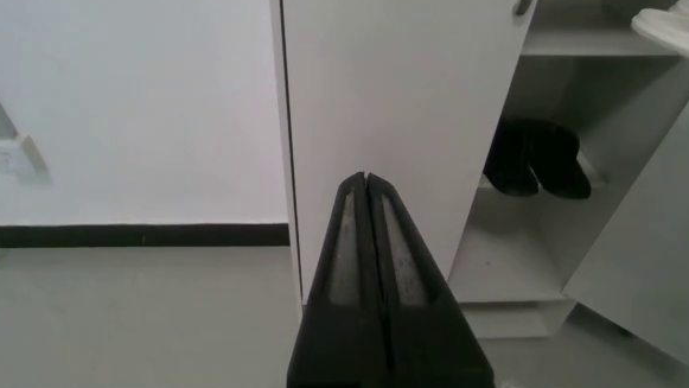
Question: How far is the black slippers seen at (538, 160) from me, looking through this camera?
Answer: 627 mm

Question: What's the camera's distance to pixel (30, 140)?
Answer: 736 mm

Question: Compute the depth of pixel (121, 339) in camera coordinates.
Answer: 745 mm

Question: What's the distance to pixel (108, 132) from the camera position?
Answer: 734 mm

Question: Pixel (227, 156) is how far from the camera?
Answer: 778 mm

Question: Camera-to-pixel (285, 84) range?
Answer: 392 mm

